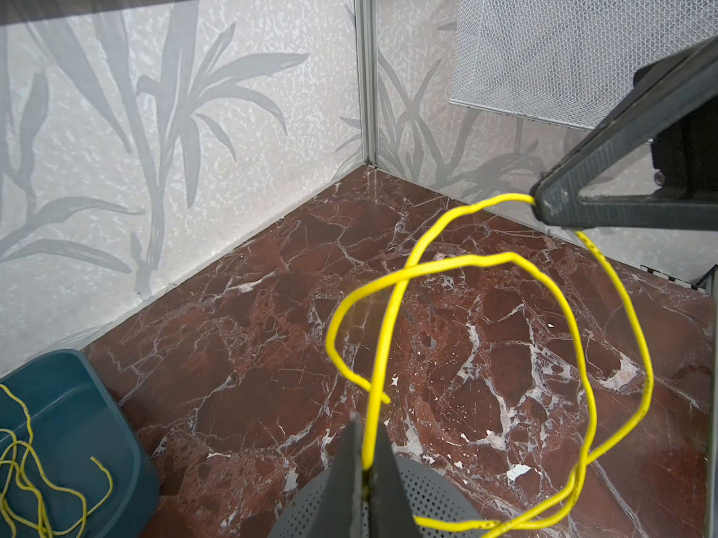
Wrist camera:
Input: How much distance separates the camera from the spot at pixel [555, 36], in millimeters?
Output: 465 mm
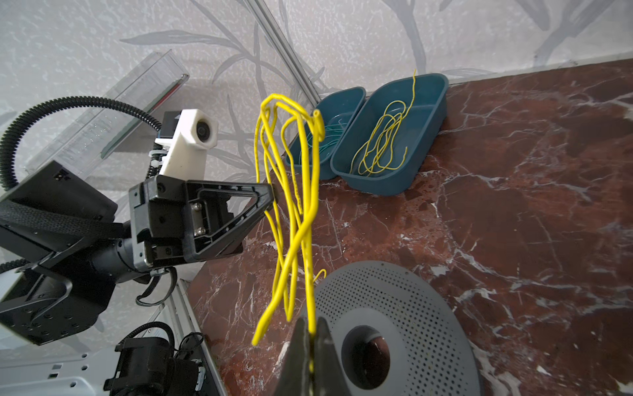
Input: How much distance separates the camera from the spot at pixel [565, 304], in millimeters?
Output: 224 mm
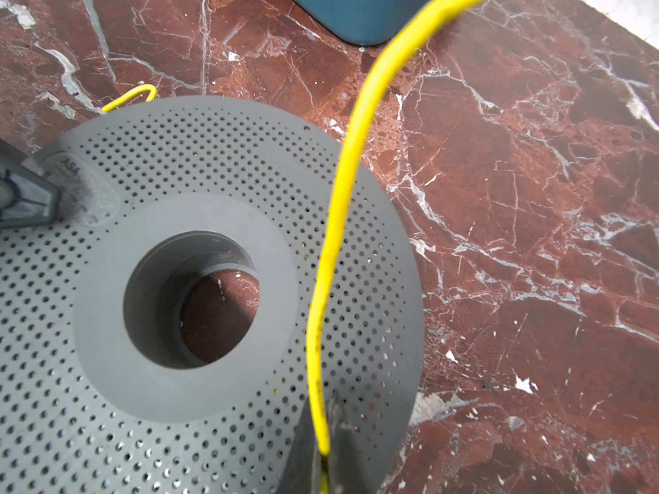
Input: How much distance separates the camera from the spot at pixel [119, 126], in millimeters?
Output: 135 mm
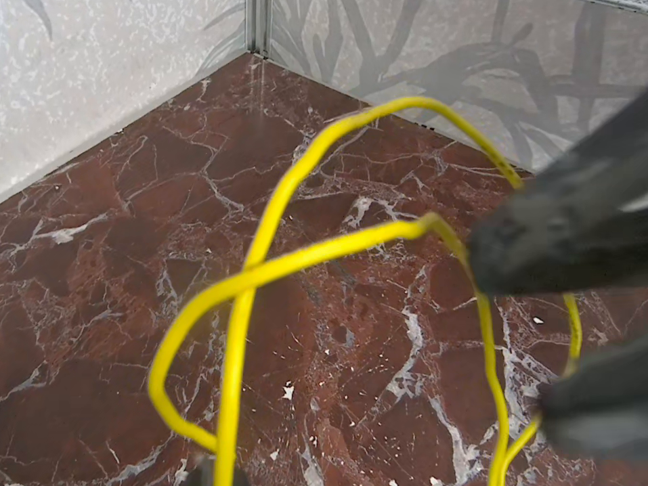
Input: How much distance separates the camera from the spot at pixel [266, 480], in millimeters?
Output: 345 mm
